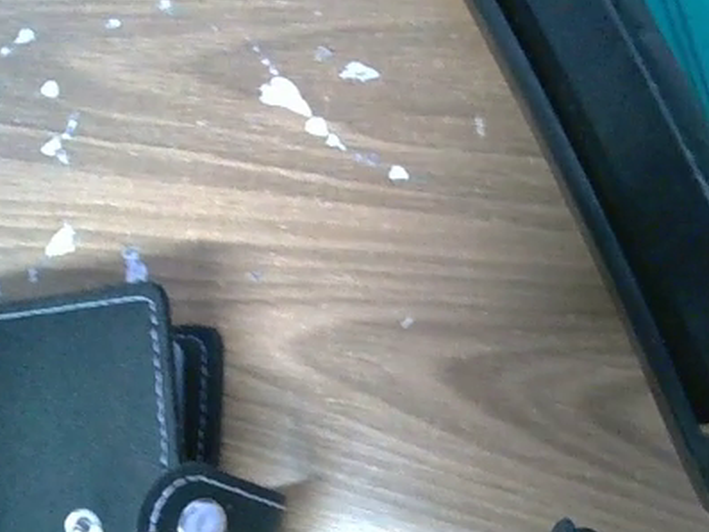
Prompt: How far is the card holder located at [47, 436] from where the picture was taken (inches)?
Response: 6.1 in

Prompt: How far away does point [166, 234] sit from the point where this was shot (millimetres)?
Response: 178 mm

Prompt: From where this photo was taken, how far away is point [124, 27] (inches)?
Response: 7.5 in

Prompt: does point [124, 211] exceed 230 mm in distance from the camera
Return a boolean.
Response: False

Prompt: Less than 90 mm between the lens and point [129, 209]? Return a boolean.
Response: False

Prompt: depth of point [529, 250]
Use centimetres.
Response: 15.3 cm

